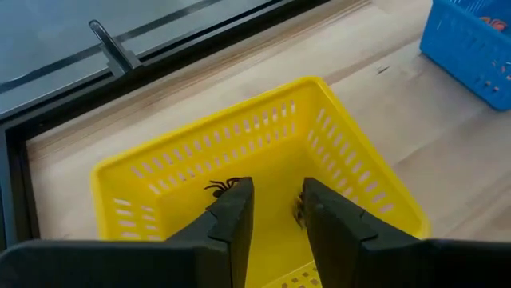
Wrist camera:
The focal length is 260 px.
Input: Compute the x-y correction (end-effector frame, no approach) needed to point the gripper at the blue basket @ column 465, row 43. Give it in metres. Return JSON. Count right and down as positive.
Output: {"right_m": 0.152, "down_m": -0.062}
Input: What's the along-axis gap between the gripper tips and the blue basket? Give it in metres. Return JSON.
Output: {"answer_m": 0.118}
